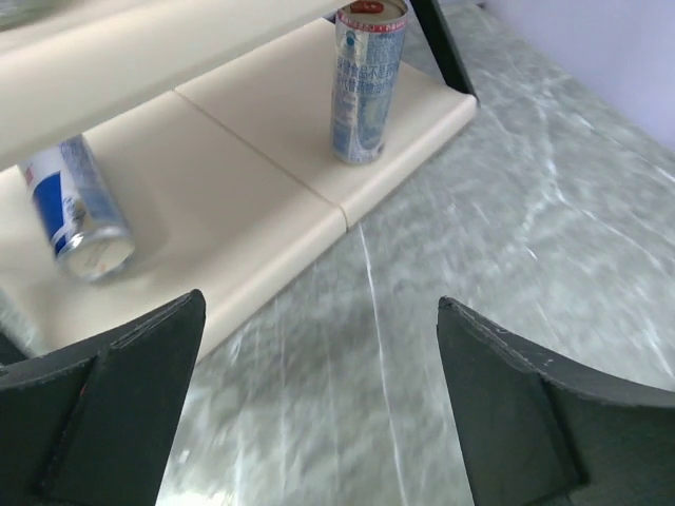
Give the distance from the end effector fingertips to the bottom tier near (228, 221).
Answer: 216 mm
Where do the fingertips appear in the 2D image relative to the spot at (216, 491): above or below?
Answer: above
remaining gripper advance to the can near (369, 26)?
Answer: 226 mm
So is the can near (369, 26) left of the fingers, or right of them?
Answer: right
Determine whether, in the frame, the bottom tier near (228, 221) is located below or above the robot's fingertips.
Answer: above
